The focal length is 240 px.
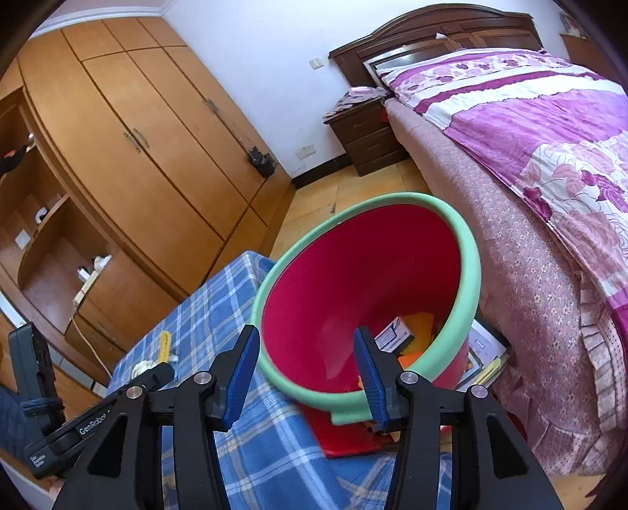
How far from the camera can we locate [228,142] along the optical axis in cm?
149.6

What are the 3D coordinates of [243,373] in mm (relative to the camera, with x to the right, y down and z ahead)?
(-26, 42, 88)

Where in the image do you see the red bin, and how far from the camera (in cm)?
(353,283), 37.0 cm

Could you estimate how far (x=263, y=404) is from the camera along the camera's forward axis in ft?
0.689

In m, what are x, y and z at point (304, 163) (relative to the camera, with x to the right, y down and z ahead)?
(-0.038, -0.967, 2.077)

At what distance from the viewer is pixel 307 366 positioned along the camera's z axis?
0.985 ft

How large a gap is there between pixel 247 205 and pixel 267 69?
1.220m

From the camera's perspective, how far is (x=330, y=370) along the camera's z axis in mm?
348

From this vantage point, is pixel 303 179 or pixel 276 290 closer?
pixel 276 290

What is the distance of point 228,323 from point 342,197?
59.17 inches

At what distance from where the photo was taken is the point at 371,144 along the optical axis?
1.538 metres

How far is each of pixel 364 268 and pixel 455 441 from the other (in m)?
0.305

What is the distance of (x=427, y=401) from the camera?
62mm

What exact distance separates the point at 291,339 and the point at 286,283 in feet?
0.241

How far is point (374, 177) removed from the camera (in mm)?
1618

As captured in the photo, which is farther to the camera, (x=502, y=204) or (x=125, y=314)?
(x=125, y=314)

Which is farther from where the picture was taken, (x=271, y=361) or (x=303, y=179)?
(x=303, y=179)

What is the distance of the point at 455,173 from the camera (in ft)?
1.551
